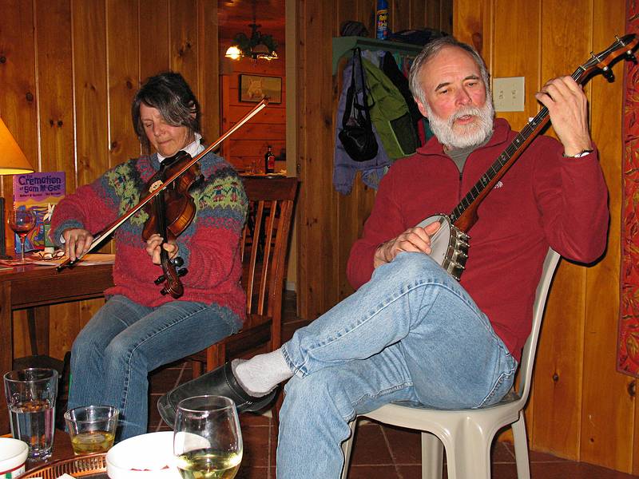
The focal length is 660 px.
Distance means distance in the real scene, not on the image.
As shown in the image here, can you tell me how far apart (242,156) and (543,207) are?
21.9ft

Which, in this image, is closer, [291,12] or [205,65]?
[205,65]

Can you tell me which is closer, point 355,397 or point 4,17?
point 355,397

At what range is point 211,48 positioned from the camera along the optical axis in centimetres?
319

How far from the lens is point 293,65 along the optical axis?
4.31 m

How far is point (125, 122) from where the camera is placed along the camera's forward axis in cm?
297

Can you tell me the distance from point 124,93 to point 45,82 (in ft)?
1.13

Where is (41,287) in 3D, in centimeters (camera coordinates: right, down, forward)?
(-85, 15, 202)

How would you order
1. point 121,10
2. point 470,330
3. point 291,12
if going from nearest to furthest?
1. point 470,330
2. point 121,10
3. point 291,12

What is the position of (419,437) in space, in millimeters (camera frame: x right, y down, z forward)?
(367, 723, 2412)

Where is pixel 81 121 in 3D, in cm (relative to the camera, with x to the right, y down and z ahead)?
(-103, -51, 285)

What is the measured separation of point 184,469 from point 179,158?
59.0 inches

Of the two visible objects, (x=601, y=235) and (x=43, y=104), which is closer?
(x=601, y=235)

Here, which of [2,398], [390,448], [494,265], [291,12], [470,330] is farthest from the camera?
[291,12]

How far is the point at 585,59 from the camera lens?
2.04m

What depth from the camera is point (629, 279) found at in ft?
6.38

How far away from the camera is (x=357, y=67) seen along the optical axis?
4016 millimetres

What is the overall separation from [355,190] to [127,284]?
96.4 inches

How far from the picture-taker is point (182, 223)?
2027mm

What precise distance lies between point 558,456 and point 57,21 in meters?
2.54

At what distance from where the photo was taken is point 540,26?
6.95 ft

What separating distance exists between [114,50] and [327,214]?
1.78m

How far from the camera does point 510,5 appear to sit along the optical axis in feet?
7.13
